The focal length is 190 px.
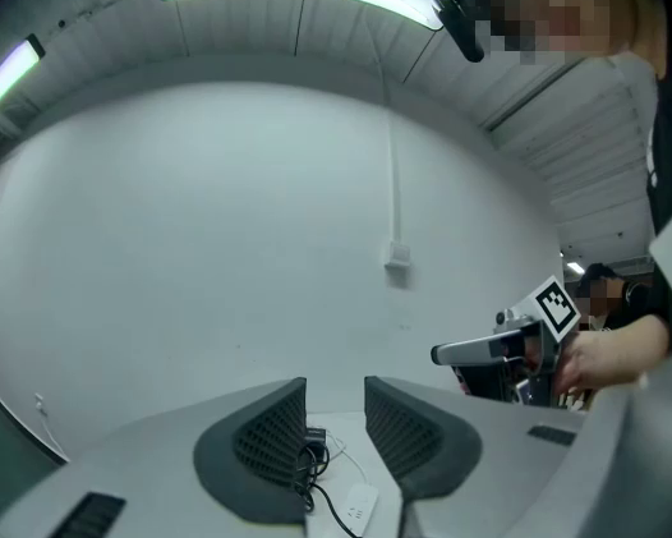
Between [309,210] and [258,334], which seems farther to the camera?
[309,210]

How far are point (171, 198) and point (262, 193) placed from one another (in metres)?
0.34

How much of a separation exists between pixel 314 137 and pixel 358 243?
499mm

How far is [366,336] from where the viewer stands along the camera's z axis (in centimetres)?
64.9

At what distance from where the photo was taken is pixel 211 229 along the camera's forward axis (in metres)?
0.58

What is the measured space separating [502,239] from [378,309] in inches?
37.91

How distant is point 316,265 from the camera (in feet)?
2.13

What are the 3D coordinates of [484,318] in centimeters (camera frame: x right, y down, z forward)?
(75.6, 23.8, 82.1)

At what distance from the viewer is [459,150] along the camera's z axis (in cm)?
100.0

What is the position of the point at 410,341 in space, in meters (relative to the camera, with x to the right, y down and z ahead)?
(0.292, 0.279, 0.690)

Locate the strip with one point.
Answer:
(357, 505)

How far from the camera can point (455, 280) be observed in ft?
2.62

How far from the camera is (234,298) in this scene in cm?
56.4

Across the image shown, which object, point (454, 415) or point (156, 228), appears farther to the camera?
point (156, 228)

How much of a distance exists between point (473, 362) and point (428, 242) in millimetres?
702

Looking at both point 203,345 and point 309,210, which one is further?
point 309,210

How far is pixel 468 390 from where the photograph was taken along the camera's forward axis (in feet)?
0.66

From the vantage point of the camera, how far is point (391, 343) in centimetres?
66.9
